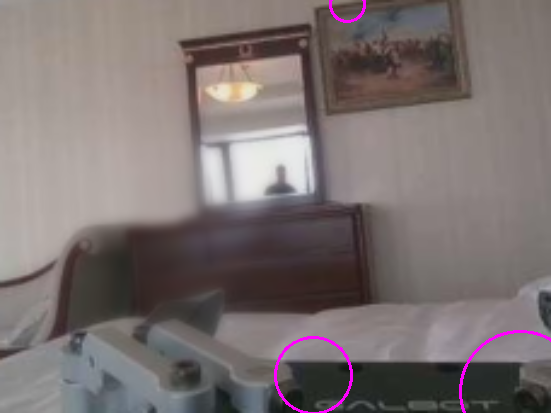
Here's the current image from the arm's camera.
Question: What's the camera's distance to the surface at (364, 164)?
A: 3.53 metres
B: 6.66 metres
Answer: A

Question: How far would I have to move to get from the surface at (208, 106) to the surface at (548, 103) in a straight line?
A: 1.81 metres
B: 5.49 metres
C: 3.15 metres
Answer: A

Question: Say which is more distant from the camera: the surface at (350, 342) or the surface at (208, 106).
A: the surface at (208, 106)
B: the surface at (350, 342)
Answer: A

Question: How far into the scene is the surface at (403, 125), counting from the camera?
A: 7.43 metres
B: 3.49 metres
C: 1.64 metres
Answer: B

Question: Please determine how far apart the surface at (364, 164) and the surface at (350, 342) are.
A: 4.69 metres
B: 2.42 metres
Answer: B

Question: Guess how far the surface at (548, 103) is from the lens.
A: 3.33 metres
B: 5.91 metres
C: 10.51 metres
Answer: A

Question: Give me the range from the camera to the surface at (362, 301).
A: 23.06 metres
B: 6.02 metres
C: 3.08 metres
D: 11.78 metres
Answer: C

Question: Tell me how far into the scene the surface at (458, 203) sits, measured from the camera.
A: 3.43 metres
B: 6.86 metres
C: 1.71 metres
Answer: A

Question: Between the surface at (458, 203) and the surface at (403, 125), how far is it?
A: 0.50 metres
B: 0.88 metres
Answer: A

